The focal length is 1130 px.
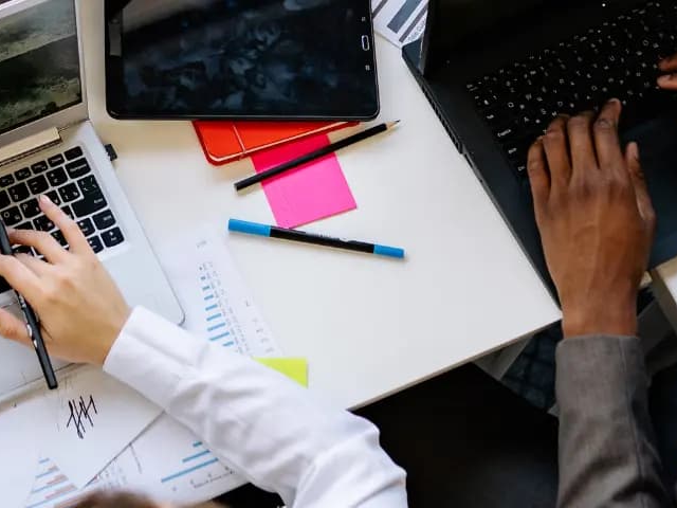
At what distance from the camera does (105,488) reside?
98 cm

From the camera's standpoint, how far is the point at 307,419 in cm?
106

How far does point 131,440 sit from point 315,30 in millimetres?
466

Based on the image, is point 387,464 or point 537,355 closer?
point 387,464

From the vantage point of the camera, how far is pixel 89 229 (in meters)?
1.10

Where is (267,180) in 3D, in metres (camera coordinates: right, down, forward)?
(-0.07, -0.08, 1.17)

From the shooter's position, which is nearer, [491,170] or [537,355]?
[491,170]

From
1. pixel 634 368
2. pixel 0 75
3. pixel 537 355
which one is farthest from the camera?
pixel 537 355

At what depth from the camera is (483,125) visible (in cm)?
120

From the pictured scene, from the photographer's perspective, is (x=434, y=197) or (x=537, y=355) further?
(x=537, y=355)

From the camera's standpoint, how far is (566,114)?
1.22 metres

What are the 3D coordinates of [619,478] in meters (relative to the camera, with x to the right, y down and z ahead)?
(0.25, 0.21, 1.12)

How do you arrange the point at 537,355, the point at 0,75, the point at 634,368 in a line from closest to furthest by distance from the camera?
the point at 0,75 < the point at 634,368 < the point at 537,355

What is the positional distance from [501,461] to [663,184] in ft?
1.13

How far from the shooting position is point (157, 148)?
1160 millimetres

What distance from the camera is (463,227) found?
1.19 meters

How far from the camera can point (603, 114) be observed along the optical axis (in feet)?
4.00

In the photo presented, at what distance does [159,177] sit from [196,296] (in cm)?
13

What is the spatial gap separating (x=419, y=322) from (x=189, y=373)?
25 cm

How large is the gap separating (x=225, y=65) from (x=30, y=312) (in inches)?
13.0

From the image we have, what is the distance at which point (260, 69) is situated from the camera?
1180 millimetres

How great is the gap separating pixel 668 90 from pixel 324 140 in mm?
354

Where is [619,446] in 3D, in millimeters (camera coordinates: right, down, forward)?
(254, 179, 1134)
